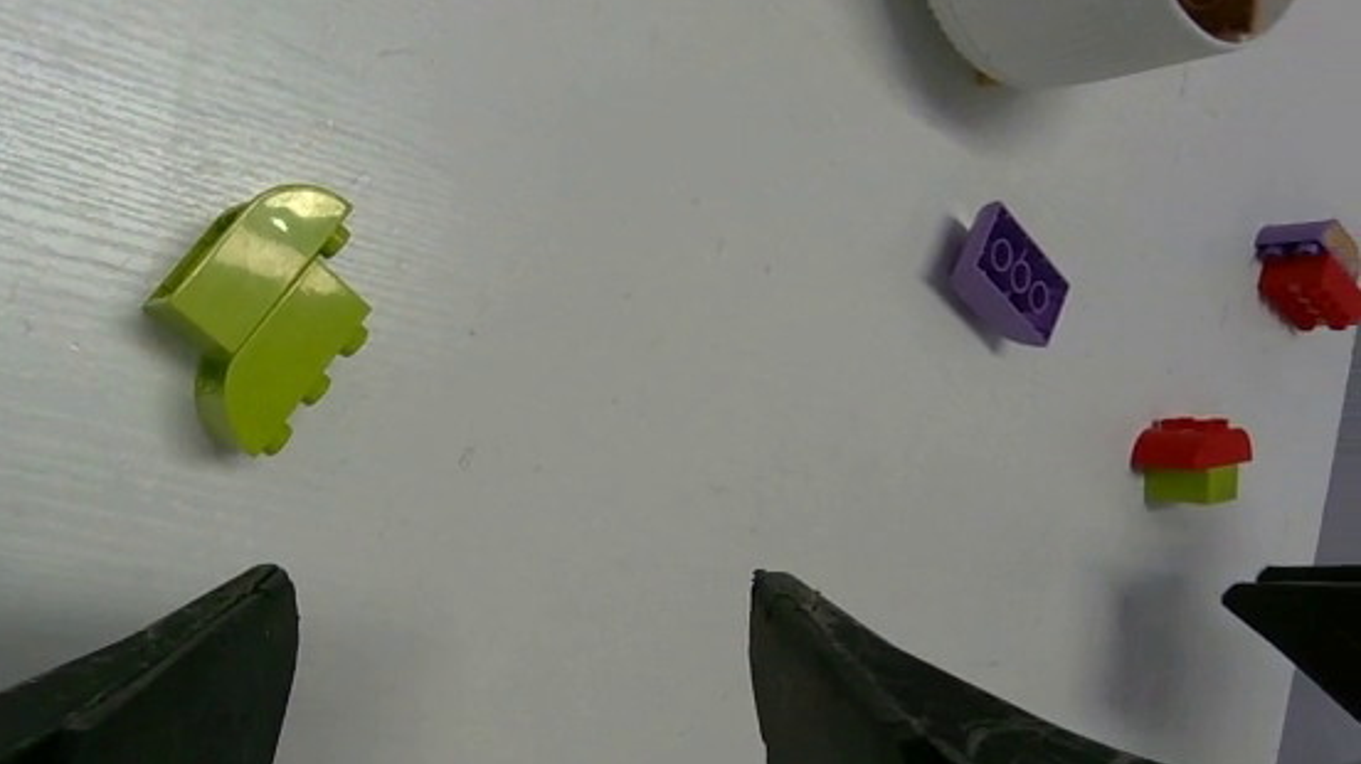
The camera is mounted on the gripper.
- Which half of the photo could be discarded by mistake without losing the purple lego at (1007, 282), right or left?
= left
- Suppose both were swapped for identical balls at the same spots. Which ball would appear larger, the green lego at (257, 299) or the red lego at (1307, 289)?
= the green lego
- After rotating the frame by 180°, which direction from the red lego at (1307, 289), right or left, would you look to find the green lego at (257, 299)?
= right
- If the camera pans steadily, which direction, left or right, keeps the purple lego at (1007, 282) in view the longest?
= right
- With equal real widths, which would appear wider in the image: the green lego at (257, 299) or the purple lego at (1007, 282)?
= the green lego
- Viewing this image upside down (turned, not mirrored), which side of the green lego at (257, 299) is the red lego at (1307, 289) on, left or right?
= left
